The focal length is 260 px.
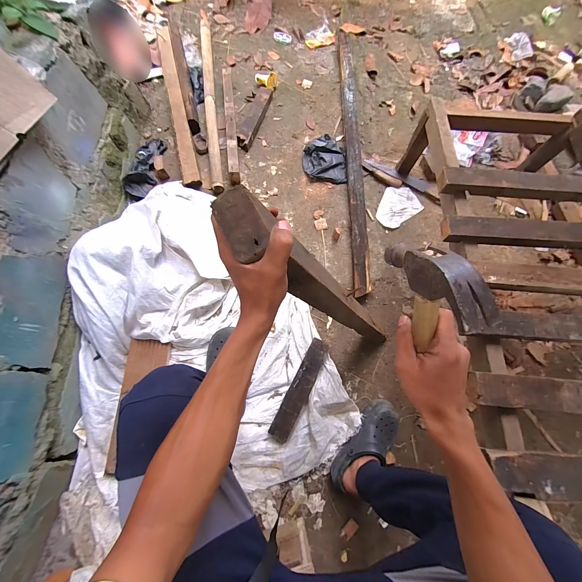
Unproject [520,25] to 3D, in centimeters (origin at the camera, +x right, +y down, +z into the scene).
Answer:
(125.5, -145.0, 141.3)

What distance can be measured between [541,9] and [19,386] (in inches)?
112.15

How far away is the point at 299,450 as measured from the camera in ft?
2.474

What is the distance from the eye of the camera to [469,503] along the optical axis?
27.7 centimetres

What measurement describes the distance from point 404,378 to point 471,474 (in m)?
0.115

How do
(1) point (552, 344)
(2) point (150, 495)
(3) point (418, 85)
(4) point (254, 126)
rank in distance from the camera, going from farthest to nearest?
(3) point (418, 85)
(4) point (254, 126)
(1) point (552, 344)
(2) point (150, 495)

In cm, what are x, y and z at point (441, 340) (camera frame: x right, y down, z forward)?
(16.0, 5.3, 27.5)

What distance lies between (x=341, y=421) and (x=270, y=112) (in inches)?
52.27

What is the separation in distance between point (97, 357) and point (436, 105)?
4.321ft

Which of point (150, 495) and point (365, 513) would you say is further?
point (365, 513)

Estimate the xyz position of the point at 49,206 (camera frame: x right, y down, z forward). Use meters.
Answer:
(-0.678, -0.238, 0.726)

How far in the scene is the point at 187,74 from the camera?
1.192m

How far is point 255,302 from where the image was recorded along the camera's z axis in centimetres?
28.4

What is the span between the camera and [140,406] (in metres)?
0.325

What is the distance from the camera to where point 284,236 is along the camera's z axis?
0.239 metres

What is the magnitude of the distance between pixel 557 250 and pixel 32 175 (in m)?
1.739

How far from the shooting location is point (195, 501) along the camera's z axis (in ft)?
0.864

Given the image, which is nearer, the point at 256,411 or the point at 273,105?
the point at 256,411

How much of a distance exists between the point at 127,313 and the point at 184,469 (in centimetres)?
64.2

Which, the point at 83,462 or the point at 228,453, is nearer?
the point at 228,453

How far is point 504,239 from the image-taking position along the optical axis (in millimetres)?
664

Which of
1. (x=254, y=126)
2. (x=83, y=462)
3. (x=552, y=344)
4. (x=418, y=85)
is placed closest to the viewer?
(x=83, y=462)

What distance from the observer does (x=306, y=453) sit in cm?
75.8
